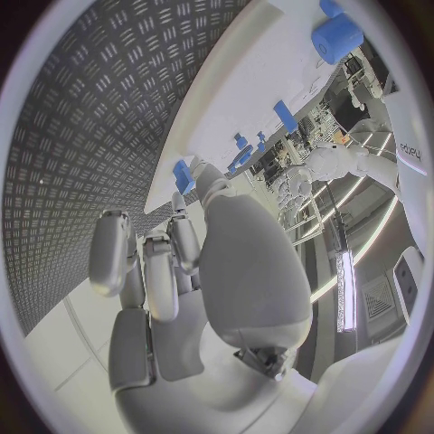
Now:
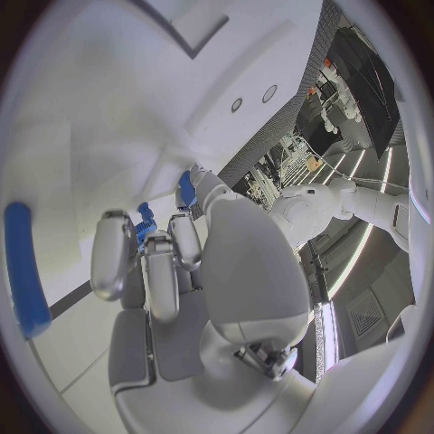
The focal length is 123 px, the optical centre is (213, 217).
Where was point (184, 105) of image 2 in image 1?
[293, 95]
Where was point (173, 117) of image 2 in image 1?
[290, 98]
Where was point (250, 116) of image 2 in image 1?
[304, 99]
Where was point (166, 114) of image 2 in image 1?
[290, 97]
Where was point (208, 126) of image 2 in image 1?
[294, 102]
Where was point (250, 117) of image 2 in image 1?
[304, 99]
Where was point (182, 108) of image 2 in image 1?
[293, 95]
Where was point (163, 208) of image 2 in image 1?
[256, 140]
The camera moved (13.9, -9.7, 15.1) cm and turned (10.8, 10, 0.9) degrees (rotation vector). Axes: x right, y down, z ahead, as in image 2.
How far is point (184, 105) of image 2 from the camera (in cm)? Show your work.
Match in image 1: (293, 95)
Lens distortion: too large to triangulate
Estimated depth ≈ 6.7 cm
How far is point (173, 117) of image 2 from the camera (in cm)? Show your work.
Match in image 1: (290, 98)
Lens distortion: too large to triangulate
Estimated depth ≈ 6.9 cm
